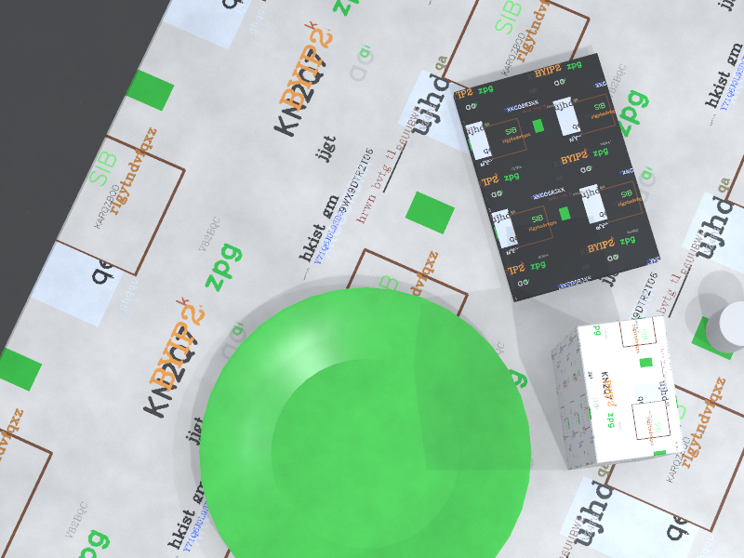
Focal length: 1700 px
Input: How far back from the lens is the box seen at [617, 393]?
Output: about 1.15 meters
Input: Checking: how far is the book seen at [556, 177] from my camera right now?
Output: about 1.34 meters
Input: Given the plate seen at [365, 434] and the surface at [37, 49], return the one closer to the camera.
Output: the plate seen at [365, 434]
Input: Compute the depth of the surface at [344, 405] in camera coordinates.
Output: about 1.32 meters
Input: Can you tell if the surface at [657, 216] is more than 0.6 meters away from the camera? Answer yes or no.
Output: yes
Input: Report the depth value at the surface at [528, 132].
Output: about 1.34 meters
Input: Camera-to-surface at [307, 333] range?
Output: about 1.32 meters
